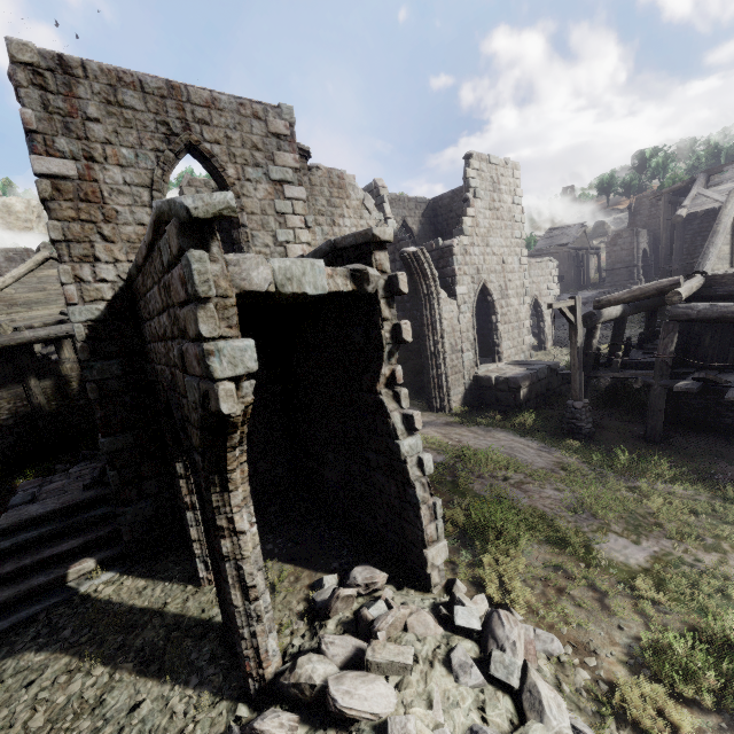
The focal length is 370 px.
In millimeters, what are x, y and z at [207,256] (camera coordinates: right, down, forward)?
(-1592, -1101, 3652)

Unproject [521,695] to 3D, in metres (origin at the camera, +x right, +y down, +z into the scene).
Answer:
(2.02, 4.31, 4.82)

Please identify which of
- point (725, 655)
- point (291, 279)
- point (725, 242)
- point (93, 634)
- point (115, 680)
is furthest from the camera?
point (725, 242)

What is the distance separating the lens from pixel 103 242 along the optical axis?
7.95 meters

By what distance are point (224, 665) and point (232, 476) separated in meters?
3.65

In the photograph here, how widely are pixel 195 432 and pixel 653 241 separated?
5305 cm

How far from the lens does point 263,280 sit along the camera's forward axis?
4266mm

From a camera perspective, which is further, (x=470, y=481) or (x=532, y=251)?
(x=532, y=251)

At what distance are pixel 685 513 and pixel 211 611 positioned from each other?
1034cm

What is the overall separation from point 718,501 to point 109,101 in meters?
16.5

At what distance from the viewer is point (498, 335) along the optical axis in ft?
58.5

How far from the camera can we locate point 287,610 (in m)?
6.77

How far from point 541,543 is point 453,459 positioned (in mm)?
3813

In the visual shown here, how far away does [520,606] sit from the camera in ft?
20.4

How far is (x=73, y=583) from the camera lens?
26.8 feet

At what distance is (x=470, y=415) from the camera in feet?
49.9

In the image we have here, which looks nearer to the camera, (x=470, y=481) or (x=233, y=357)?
(x=233, y=357)

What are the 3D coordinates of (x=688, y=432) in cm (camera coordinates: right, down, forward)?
(1082, 222, 1234)

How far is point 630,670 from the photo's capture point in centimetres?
530

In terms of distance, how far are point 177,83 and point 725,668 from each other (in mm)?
14787

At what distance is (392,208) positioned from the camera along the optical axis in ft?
68.2

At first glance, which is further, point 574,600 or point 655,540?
point 655,540

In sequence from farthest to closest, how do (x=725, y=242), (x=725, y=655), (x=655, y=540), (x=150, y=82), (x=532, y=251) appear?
1. (x=532, y=251)
2. (x=725, y=242)
3. (x=150, y=82)
4. (x=655, y=540)
5. (x=725, y=655)
